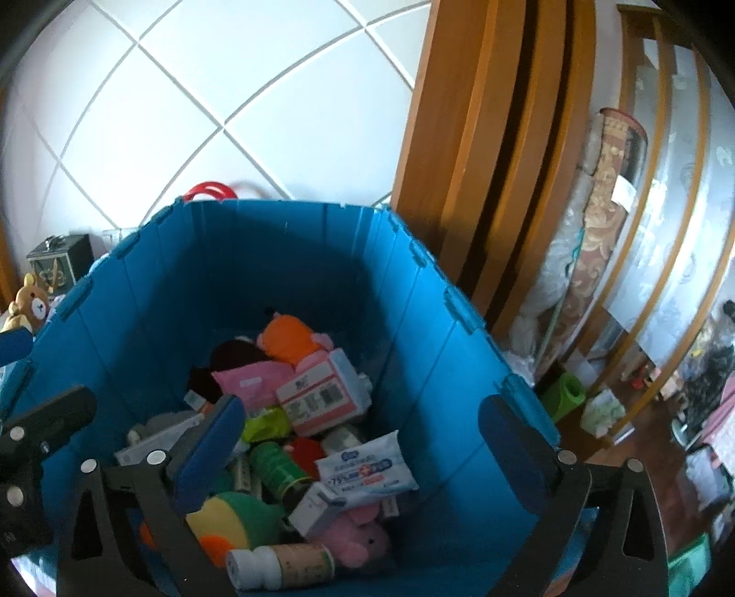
1. Let me know the depth of the can located at column 278, row 469. Use a full sentence.
The distance from the camera to the can located at column 278, row 469 is 29.0 centimetres.
2. Let me know the depth of the wipes pack located at column 368, row 469. Use a full sentence.
The distance from the camera to the wipes pack located at column 368, row 469 is 28.6 centimetres.
3. Let me know the depth of the spot at column 401, row 515. Use a full sentence.
The distance from the camera to the spot at column 401, row 515 is 28.6 centimetres.
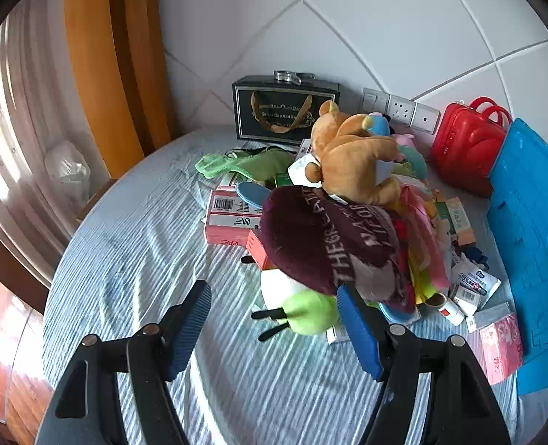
4. Let me know the depth of the cloth-covered table located at column 133, row 242. Use a full sentence.
The distance from the camera to the cloth-covered table located at column 133, row 242 is 37.8 centimetres.
5. Let me know the depth of the spot at column 333, row 157. Use a full sentence.
The distance from the camera to the spot at column 333, row 157 is 25.2 centimetres.
6. Let me know the depth of the spot at column 381, row 52. Use a full sentence.
The distance from the camera to the spot at column 381, row 52 is 42.9 centimetres.
